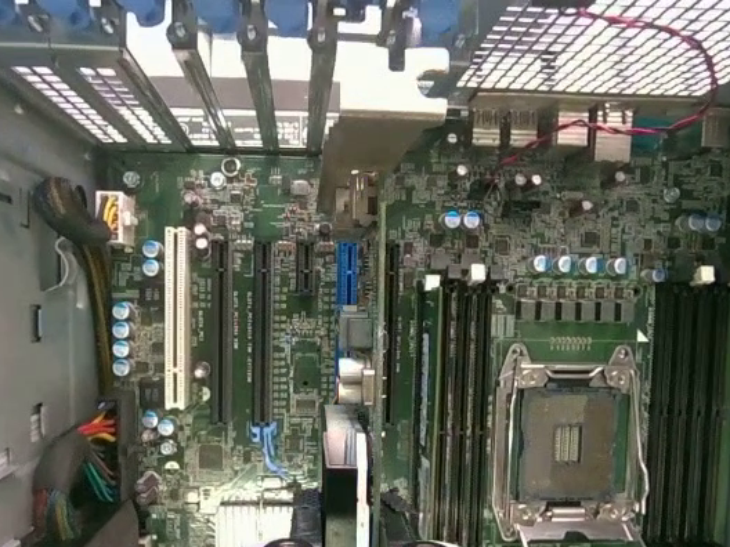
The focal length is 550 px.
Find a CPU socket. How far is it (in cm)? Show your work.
Location: (567, 442)
Edge pixels: (569, 363), (569, 531)
Size in the image = 531 − 363 = 168 px
Actual size ≈ 8.5 cm
Distance = focal length × actual size ÷ size in the image = 550 × 8.5 ÷ 168 = 27.8 cm
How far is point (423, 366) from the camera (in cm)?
26.8
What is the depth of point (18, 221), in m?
0.19
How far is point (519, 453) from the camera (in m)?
0.28
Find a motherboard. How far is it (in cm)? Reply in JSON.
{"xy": [515, 314], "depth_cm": 27.4}
